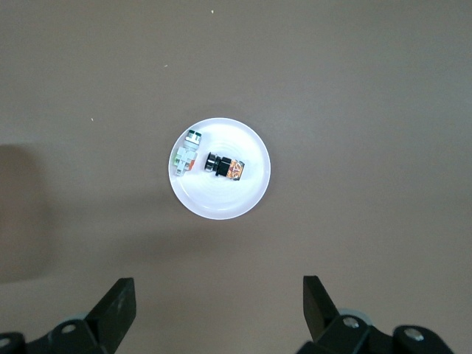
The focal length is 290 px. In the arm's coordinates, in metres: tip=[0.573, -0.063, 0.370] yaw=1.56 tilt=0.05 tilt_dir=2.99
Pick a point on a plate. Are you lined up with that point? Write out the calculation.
Plate: pixel (214, 197)
Going straight down, the gripper lands at: (228, 197)
Gap right in the picture ≈ -0.027 m
Gap up in the picture ≈ 0.001 m
Picture right, in the arm's axes = (cos(yaw), sin(yaw)) = (cos(1.56), sin(1.56)) = (0.011, 1.000)
Picture up, in the arm's axes = (-sin(yaw), cos(yaw)) = (-1.000, 0.011)
Move = gap right × picture right + gap up × picture up = -0.027 × (0.011, 1.000) + 0.001 × (-1.000, 0.011) = (-0.001, -0.027) m
Target = tip + move = (0.573, -0.063) + (-0.001, -0.027) = (0.572, -0.090) m
Length of the move = √((-0.001)² + (-0.027)²) = 0.027 m
Lined up (within 0.02 m)? 0.027 ≥ 0.02, so no
